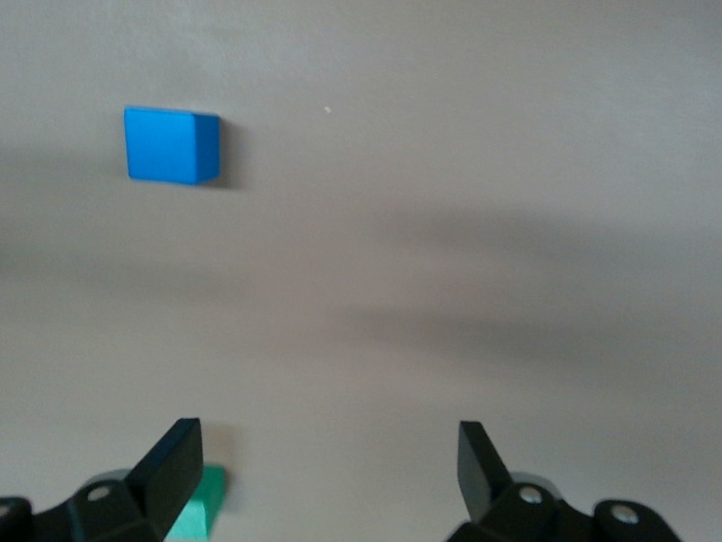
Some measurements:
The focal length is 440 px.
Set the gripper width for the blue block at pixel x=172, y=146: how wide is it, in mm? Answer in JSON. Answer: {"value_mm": 66}
